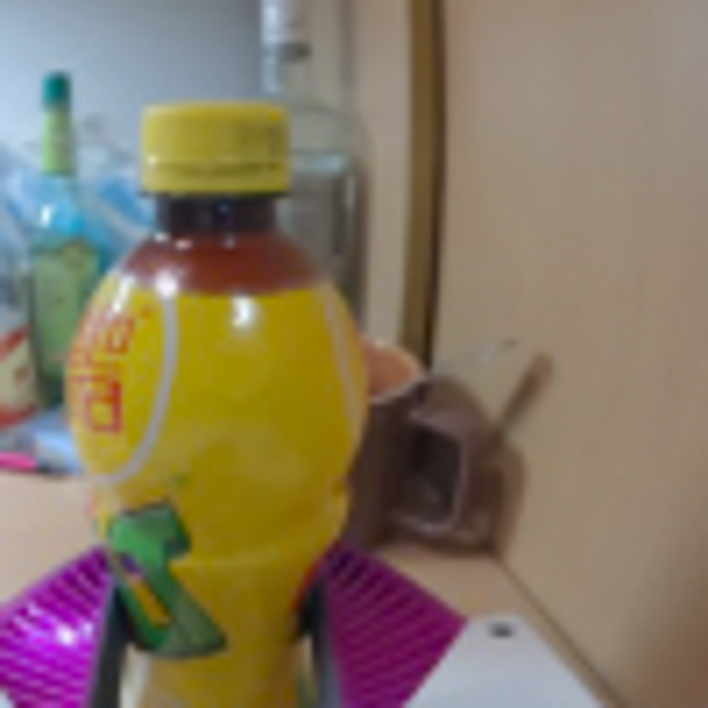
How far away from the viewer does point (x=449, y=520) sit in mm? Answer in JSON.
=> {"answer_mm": 322}
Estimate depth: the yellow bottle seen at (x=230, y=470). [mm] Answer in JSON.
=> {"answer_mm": 95}
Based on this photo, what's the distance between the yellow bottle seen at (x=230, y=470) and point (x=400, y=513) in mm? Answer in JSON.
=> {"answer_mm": 249}
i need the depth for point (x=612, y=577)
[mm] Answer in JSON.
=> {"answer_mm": 237}
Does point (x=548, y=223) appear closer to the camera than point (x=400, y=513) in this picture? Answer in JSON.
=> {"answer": true}
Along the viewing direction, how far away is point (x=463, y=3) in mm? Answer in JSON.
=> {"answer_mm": 287}
